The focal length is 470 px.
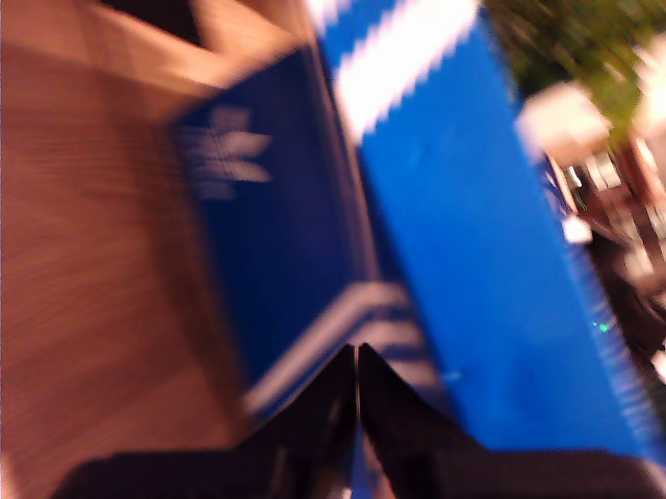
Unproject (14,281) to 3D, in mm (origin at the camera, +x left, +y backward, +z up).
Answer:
(171, -244, -11)

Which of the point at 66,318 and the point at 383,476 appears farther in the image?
the point at 66,318

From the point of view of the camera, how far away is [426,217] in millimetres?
95

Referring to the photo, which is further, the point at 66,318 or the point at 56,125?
the point at 56,125

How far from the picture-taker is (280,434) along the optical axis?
3.33 inches

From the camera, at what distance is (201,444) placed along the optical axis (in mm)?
300

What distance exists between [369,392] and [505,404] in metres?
0.03

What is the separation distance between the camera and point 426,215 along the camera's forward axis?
9.5 centimetres

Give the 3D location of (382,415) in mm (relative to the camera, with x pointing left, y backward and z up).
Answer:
(-7, -92, -30)

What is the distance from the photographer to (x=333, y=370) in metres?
0.11

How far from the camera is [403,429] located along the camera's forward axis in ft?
0.28

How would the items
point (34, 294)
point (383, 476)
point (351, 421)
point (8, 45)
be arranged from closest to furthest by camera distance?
1. point (383, 476)
2. point (351, 421)
3. point (34, 294)
4. point (8, 45)

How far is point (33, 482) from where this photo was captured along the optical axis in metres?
0.22

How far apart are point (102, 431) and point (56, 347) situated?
5.1 centimetres

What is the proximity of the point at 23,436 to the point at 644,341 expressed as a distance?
1.816ft

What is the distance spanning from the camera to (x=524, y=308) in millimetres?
93

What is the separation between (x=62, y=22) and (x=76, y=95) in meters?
0.06

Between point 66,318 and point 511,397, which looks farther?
point 66,318

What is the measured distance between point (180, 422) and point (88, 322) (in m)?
0.08

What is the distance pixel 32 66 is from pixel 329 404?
321 mm

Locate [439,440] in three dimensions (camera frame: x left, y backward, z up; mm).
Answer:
(-16, -81, -31)

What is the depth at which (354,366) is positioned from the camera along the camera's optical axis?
11.6 cm

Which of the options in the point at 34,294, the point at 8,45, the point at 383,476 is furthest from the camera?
the point at 8,45
